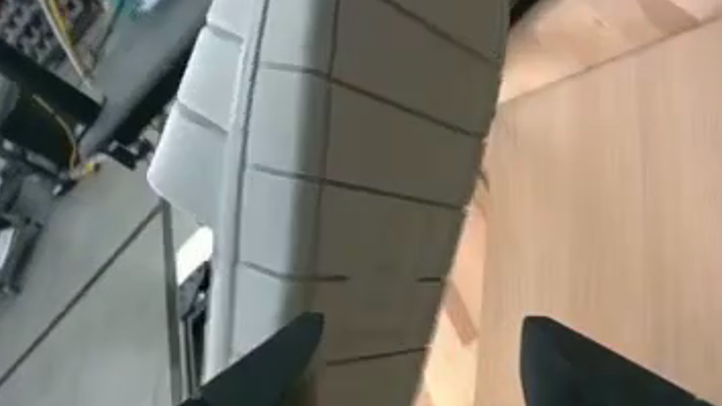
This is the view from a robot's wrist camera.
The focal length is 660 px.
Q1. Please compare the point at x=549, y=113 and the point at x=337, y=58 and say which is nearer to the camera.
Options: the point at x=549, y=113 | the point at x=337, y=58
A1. the point at x=337, y=58

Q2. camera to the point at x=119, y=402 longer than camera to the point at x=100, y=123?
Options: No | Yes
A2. Yes

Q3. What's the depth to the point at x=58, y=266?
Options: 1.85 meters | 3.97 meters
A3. 3.97 meters

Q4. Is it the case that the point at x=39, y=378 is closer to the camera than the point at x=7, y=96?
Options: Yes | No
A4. Yes

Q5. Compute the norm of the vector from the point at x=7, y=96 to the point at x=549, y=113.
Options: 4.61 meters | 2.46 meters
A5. 4.61 meters

